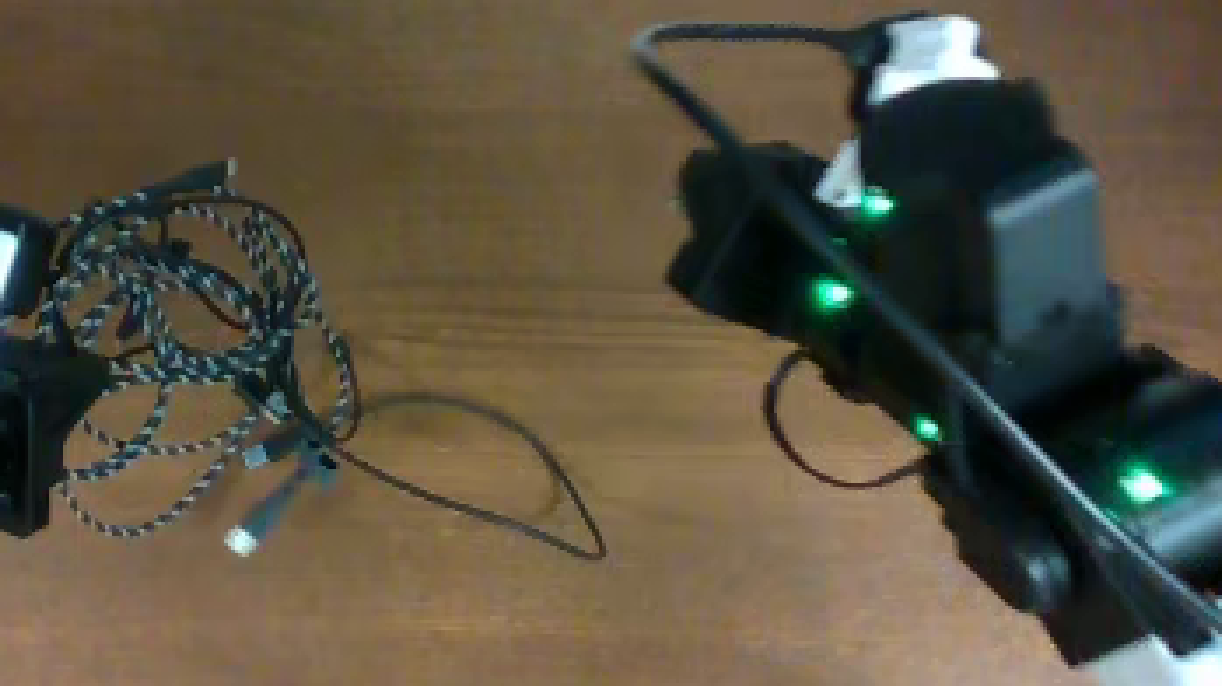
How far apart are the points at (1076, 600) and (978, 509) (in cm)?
3.6
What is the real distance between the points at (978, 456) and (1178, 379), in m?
0.061
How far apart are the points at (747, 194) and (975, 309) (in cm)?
11.5
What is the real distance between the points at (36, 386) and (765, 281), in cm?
28.2
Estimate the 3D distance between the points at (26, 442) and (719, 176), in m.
0.303
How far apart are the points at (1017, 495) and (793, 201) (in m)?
0.154
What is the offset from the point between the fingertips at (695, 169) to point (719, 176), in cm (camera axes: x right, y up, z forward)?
0.6, -0.4, -1.9
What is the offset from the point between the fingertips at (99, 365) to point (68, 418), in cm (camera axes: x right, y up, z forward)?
-0.9, -2.2, -2.7
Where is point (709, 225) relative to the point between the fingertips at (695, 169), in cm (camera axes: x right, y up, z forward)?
-0.1, -2.5, -3.4
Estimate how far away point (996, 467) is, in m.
0.474
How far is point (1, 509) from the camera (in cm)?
64.0
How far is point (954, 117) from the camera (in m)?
0.490
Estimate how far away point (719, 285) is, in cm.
59.1
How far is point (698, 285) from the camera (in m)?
0.589
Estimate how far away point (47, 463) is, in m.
0.683
